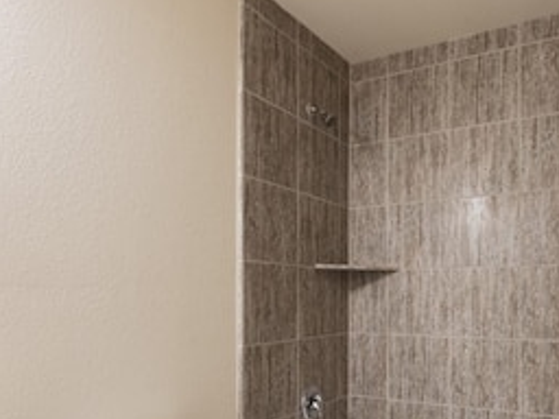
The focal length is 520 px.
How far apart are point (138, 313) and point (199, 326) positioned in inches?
9.6

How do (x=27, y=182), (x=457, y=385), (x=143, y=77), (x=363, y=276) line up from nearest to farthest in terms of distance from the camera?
1. (x=27, y=182)
2. (x=143, y=77)
3. (x=457, y=385)
4. (x=363, y=276)

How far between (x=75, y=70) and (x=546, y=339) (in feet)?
6.36

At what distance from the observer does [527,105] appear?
2.23m

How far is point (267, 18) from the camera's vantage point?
232cm

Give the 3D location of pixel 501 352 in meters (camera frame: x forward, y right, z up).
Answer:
(2.12, 1.01, -0.64)

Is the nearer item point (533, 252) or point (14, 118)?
point (14, 118)

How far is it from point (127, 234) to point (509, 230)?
1549 mm

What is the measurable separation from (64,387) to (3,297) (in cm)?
28

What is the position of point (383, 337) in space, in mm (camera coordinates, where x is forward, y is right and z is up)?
(2505, 538, -652)

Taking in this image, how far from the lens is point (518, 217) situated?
7.11 feet

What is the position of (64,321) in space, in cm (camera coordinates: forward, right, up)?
(150, -54, -32)

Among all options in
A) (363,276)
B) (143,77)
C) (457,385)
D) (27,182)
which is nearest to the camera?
(27,182)

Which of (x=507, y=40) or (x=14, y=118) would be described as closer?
(x=14, y=118)

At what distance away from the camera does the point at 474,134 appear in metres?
2.37

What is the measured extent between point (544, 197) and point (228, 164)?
1.33 meters

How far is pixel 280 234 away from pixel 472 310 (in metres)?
0.94

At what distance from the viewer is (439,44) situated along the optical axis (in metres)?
2.57

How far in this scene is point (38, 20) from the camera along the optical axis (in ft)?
5.19

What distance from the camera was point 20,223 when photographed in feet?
4.81

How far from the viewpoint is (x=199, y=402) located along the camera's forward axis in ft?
5.91

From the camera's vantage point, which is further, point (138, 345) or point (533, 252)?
point (533, 252)

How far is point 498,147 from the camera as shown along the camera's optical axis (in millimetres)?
2283
